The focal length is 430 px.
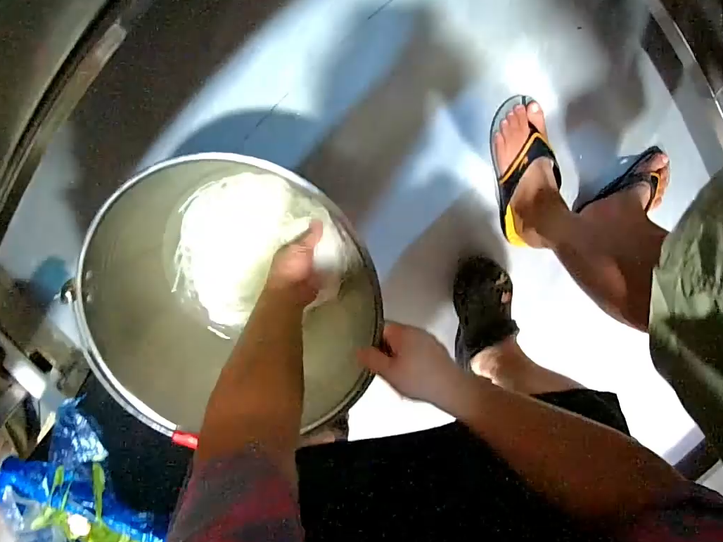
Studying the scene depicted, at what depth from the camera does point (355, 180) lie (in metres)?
0.71

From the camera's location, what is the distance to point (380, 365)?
43.7cm

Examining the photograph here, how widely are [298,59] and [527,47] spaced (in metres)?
0.39

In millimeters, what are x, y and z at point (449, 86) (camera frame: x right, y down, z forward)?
(143, -308, 662)

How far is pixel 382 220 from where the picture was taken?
0.74 meters

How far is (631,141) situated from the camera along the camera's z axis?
700 millimetres

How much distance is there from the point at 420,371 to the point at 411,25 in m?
0.54

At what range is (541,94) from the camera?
0.67m

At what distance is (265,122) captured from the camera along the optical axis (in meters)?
0.67

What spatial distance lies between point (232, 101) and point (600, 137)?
665 mm

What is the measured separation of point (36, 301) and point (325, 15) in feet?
2.66

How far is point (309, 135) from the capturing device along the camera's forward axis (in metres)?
0.68

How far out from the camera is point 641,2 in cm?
60.1

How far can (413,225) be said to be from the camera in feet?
2.43

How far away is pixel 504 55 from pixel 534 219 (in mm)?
287

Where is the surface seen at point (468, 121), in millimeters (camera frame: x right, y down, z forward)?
(178, -253, 684)

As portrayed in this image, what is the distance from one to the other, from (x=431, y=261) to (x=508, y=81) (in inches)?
13.61

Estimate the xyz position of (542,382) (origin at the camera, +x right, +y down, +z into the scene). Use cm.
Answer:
(27.6, 16.7, 60.3)
